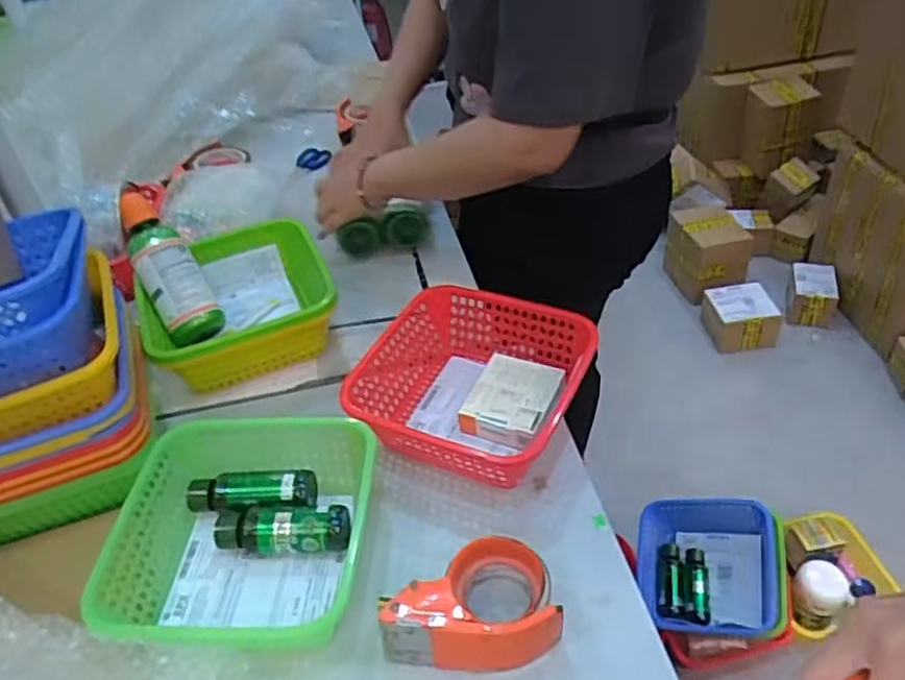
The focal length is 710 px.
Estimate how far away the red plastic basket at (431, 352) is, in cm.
77.1
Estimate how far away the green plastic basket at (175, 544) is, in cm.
65.1
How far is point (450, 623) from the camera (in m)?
0.560
